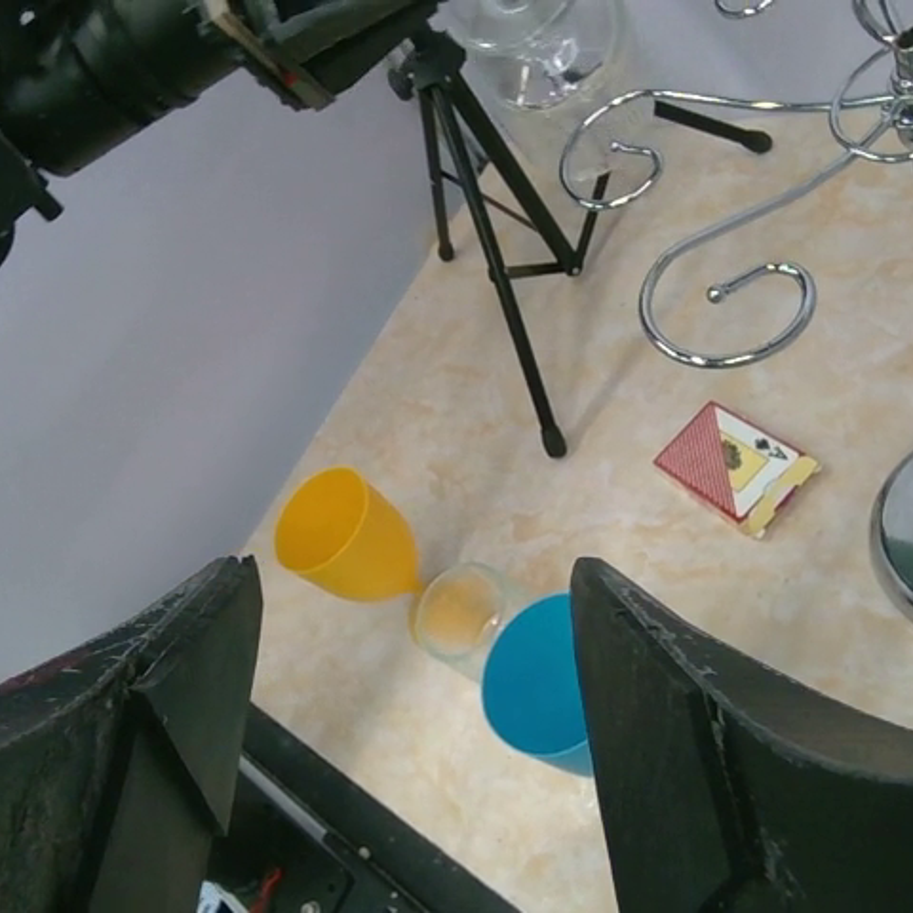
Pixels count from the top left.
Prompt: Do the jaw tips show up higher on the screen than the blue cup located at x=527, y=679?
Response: yes

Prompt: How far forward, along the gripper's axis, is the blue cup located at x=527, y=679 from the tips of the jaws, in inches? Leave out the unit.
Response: 4.2

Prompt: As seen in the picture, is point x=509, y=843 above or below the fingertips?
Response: below

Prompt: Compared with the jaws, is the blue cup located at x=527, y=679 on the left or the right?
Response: right

